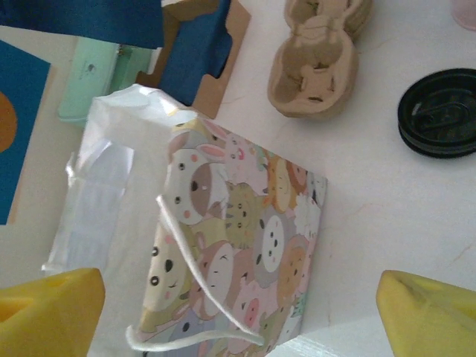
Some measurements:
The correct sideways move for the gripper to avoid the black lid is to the left.
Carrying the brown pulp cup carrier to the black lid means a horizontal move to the right in the frame.
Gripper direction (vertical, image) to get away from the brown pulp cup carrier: down.
